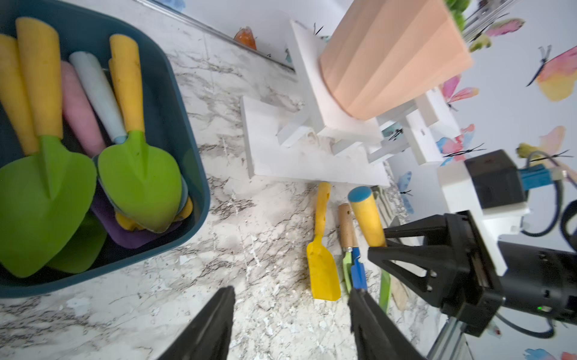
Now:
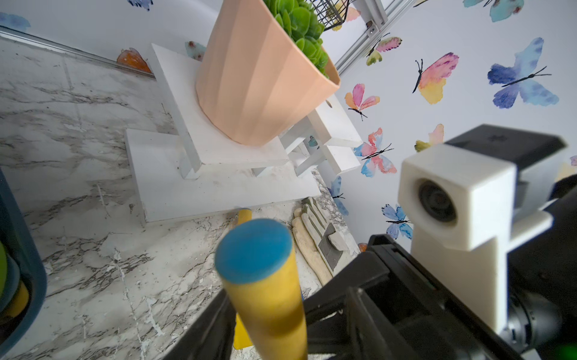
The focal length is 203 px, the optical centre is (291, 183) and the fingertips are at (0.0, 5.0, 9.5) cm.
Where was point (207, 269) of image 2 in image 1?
[291, 226]
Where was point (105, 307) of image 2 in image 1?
[226, 232]
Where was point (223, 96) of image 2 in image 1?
[353, 67]
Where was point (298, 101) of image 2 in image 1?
[429, 75]
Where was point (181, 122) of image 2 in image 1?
[309, 89]
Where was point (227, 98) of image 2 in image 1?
[356, 69]
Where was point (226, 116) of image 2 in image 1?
[349, 86]
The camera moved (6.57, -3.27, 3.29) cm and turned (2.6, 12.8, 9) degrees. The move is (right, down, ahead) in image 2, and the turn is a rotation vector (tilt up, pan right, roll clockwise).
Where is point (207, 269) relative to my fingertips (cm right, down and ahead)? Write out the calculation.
Same point in image 1: (291, 226)
Lens distortion: small
With the camera's turn undone = (291, 226) rotated by (-2.6, -12.8, -9) degrees = (253, 240)
Parallax in x = 253 - 207 = 46 px
Pixels from centre = 253 - 291 = -38 px
Depth = (focal length × move right - pixels from centre × move ahead) / parallax = (203 × 6.57 - (-38) × 3.29) / 46 = (1333.71 - (-125.02)) / 46 = 1458.73 / 46 = 31.7 cm
Right of the camera ≈ -13.1 cm
Down from the camera ≈ 12.6 cm
From the fingertips = (right, down, depth) - fingertips = (-13.1, 12.6, 31.7) - (0.0, 5.0, 9.5) = (-13.1, 7.6, 22.2) cm
Between the fingers? no
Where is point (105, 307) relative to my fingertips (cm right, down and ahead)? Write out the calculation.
Same point in image 1: (226, 232)
Lens distortion: small
With the camera's turn undone = (226, 232) rotated by (-2.6, -12.8, -9) degrees = (181, 262)
Parallax in x = 181 - 105 = 76 px
Pixels from centre = 181 - 291 = -110 px
Depth = (focal length × move right - pixels from centre × move ahead) / parallax = (203 × 6.57 - (-110) × 3.29) / 76 = (1333.71 - (-361.9)) / 76 = 1695.61 / 76 = 22.3 cm
Right of the camera ≈ -20.6 cm
Down from the camera ≈ 12.9 cm
From the fingertips = (right, down, depth) - fingertips = (-20.6, 12.9, 22.3) - (0.0, 5.0, 9.5) = (-20.6, 7.9, 12.8) cm
Between the fingers? no
